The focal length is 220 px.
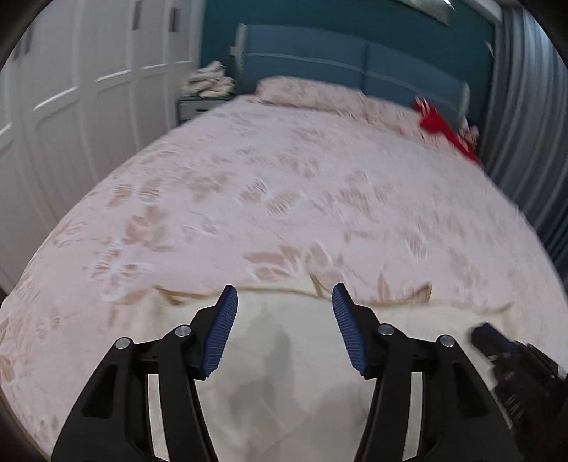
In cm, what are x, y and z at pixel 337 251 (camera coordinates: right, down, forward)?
(8.5, 3.2, 33.8)

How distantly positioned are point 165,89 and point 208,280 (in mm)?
1632

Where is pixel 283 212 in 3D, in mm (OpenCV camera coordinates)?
(-1, -33, 394)

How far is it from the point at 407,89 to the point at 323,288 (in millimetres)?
1700

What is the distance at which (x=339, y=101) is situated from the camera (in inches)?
43.20

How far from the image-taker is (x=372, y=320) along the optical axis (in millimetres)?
81

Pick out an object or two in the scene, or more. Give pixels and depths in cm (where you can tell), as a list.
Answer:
- cream quilted cover [284, 372]
- bed [302, 198]: 43.3 cm

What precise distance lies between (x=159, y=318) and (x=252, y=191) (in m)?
0.311

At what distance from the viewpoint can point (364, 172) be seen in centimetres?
56.5

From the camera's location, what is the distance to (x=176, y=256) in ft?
0.947

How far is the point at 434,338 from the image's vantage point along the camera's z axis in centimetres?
20.2

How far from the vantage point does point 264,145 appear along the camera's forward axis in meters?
0.620

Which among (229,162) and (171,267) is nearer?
(171,267)

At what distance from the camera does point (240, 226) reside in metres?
0.353

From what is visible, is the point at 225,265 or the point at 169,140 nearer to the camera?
the point at 225,265

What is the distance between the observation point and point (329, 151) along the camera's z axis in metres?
0.648

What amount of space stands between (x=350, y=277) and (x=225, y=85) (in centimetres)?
164.8

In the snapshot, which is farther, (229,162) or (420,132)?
(420,132)
